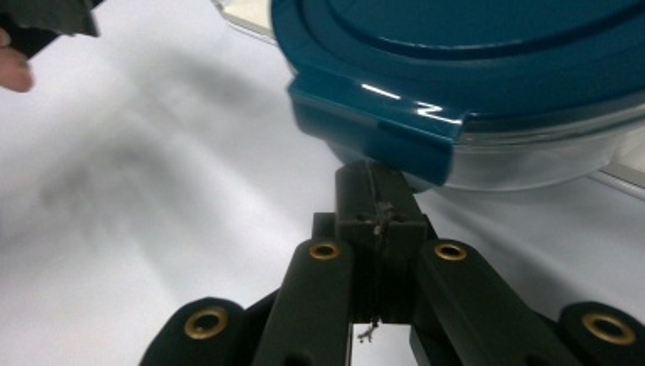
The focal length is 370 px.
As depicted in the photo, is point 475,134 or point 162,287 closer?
point 475,134

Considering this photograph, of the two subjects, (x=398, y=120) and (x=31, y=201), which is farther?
(x=31, y=201)

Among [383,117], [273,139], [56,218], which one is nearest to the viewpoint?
[383,117]

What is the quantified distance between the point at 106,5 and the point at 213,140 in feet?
0.938

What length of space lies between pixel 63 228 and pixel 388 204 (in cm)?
24.0

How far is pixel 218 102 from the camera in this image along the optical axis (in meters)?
0.246

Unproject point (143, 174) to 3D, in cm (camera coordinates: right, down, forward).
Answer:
(-11.4, -0.5, 23.5)

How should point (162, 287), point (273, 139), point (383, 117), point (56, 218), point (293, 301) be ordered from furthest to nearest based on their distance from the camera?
1. point (56, 218)
2. point (273, 139)
3. point (162, 287)
4. point (383, 117)
5. point (293, 301)

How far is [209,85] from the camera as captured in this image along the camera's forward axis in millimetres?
259

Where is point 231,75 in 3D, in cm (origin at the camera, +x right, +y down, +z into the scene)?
(-6.3, -7.6, 25.6)

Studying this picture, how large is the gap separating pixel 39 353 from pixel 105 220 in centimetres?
7.5

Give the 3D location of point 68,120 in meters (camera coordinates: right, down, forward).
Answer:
(-0.209, -0.051, 0.302)

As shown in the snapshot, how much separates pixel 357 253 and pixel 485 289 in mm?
26

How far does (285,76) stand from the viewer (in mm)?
235

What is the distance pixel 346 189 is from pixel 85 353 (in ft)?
0.580

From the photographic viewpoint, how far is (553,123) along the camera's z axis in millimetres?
89

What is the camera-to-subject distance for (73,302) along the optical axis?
0.663 feet

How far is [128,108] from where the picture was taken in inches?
11.00

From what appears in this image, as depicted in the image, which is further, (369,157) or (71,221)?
(71,221)

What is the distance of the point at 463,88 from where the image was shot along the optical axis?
0.259 ft

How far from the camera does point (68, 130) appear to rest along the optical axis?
11.57 inches

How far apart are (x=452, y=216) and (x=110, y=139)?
242mm

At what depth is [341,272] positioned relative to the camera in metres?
0.066
